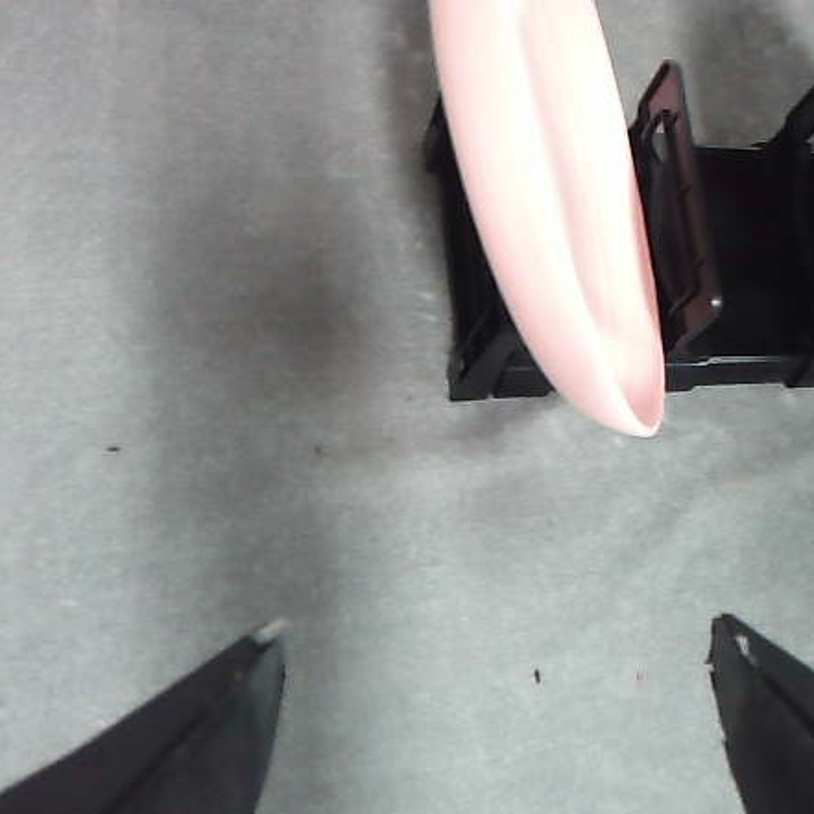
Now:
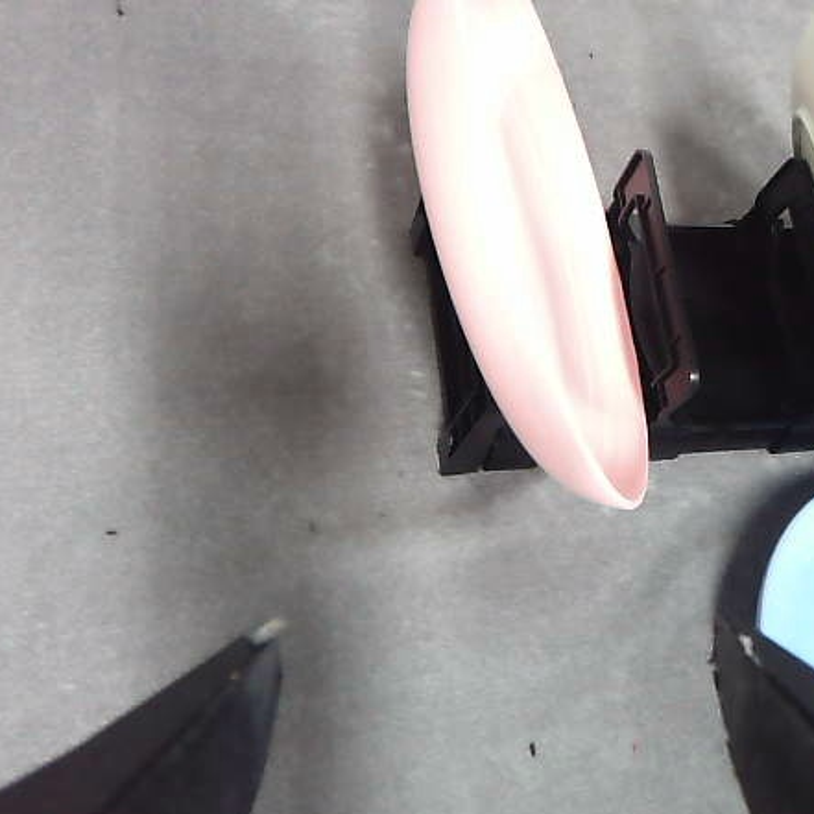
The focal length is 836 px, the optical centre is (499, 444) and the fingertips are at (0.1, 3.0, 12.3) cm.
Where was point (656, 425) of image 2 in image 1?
[673, 354]
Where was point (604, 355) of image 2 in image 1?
[622, 279]
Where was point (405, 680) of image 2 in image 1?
[410, 605]
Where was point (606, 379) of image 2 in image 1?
[623, 304]
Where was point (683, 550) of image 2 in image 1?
[695, 484]
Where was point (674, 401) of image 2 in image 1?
[694, 327]
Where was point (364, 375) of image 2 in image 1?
[372, 295]
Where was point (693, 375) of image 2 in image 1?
[714, 301]
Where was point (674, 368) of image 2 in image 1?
[695, 293]
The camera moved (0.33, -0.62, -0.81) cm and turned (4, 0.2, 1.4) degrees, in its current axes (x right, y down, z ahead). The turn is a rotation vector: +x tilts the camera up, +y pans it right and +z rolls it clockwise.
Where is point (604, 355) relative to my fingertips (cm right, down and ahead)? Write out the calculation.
Same point in image 1: (622, 279)
Lens distortion: small
With the camera's turn undone = (622, 279) rotated by (-4, -0.2, -1.4) degrees = (614, 336)
Disparity in y = 336 - 355 = -19 px
Pixels from centre = 336 - 444 = -108 px
Depth = (focal length × move down - pixels from centre × move ahead) / disparity = (836 × (-0.62) - (-108) × (-0.81)) / (-19) = (-518.32 - 87.48) / (-19) = -605.8 / (-19) = 31.9 cm
Right of the camera = (x - centre x) × depth / focal length = (604 - 499) × 31.9 / 836 = 4.0 cm
Down from the camera = (y - centre y) × depth / focal length = (355 - 444) × 31.9 / 836 = -3.4 cm
From the fingertips = (right, down, depth) - fingertips = (4.0, -3.4, 31.9) - (0.1, 3.0, 12.3) = (3.9, -6.4, 19.6) cm
If I closed now, would that point be between the fingertips? no
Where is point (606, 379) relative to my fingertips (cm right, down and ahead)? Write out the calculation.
Same point in image 1: (623, 304)
Lens distortion: small
With the camera's turn undone = (623, 304) rotated by (-4, -0.2, -1.4) degrees = (616, 361)
Disparity in y = 361 - 379 = -18 px
Pixels from centre = 361 - 444 = -83 px
Depth = (focal length × move down - pixels from centre × move ahead) / disparity = (836 × (-0.62) - (-83) × (-0.81)) / (-18) = (-518.32 - 67.23) / (-18) = -585.55 / (-18) = 32.5 cm
Right of the camera = (x - centre x) × depth / focal length = (606 - 499) × 32.5 / 836 = 4.2 cm
Down from the camera = (y - centre y) × depth / focal length = (379 - 444) × 32.5 / 836 = -2.5 cm
From the fingertips = (right, down, depth) - fingertips = (4.2, -2.5, 32.5) - (0.1, 3.0, 12.3) = (4.1, -5.5, 20.2) cm
If I closed now, would that point be between the fingertips? no
